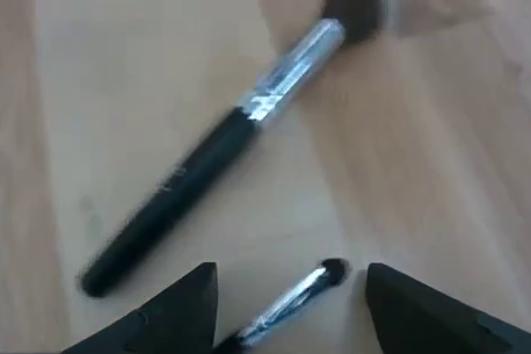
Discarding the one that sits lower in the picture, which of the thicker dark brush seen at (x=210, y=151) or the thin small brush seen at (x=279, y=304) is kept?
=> the thicker dark brush
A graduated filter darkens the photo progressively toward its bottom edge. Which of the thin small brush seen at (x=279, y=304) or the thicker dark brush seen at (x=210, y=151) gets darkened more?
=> the thin small brush
